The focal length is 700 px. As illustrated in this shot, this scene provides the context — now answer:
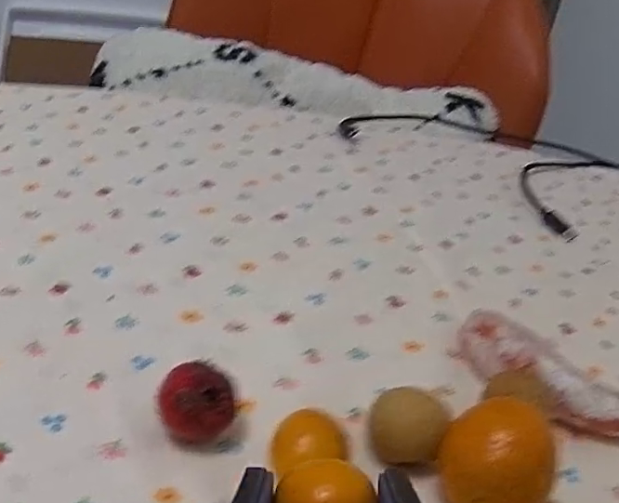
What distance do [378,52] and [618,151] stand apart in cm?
82.9

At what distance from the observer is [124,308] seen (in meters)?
0.256

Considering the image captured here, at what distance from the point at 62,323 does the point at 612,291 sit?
11.25 inches

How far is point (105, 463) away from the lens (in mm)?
190

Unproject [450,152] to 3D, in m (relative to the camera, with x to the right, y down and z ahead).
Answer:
(0.102, -0.073, 0.494)

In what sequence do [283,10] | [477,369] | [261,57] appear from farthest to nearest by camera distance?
[283,10]
[261,57]
[477,369]

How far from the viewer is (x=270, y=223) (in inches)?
13.35

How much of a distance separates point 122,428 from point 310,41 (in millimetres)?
744

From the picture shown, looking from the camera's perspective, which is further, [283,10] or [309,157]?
[283,10]

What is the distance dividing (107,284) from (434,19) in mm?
698

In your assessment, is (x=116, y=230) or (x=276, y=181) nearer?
(x=116, y=230)

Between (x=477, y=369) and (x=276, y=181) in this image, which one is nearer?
(x=477, y=369)

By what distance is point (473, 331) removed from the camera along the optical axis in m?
0.271

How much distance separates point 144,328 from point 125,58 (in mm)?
597

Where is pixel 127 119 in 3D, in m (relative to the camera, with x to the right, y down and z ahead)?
(-0.114, -0.084, 0.419)

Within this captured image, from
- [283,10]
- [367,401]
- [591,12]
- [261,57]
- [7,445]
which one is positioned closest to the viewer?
[7,445]

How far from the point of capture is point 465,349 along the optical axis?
10.67 inches

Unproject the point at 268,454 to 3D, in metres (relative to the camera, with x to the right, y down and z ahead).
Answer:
(-0.012, 0.059, 0.196)

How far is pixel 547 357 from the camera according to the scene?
0.815 feet

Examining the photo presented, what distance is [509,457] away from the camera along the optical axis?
0.592 feet

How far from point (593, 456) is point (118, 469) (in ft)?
0.560

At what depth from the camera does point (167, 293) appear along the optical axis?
0.270 meters

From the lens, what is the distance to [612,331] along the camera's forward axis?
0.323 meters
